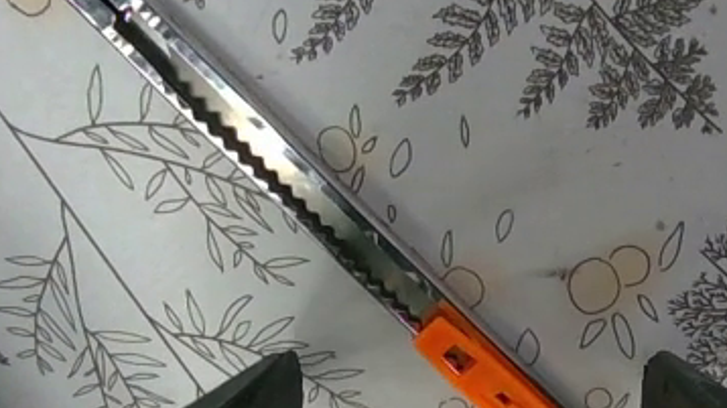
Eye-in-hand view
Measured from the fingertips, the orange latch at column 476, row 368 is 0.004 m away.
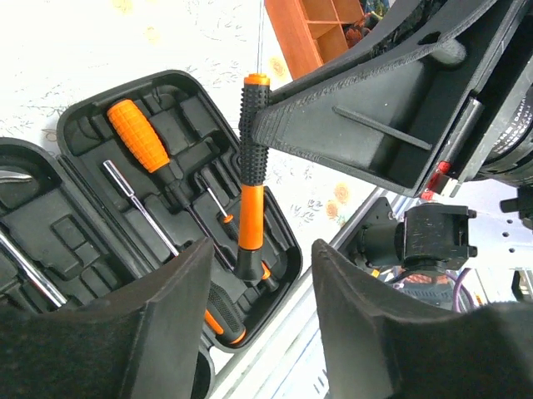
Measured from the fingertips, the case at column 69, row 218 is 0.162 m away.
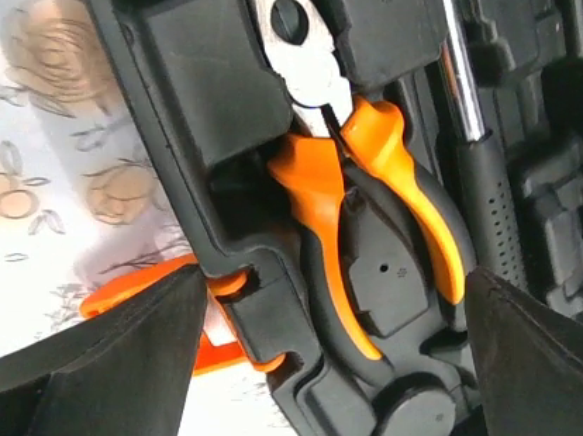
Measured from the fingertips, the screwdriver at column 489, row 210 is 0.059 m away.
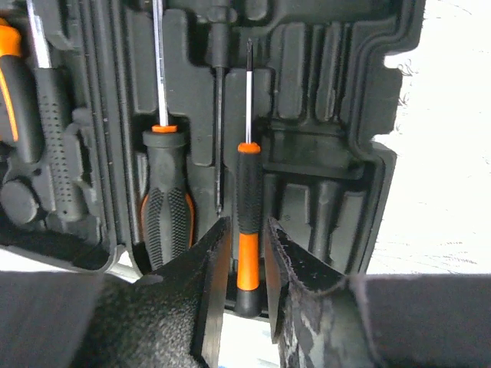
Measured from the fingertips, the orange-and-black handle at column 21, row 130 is 0.171 m away.
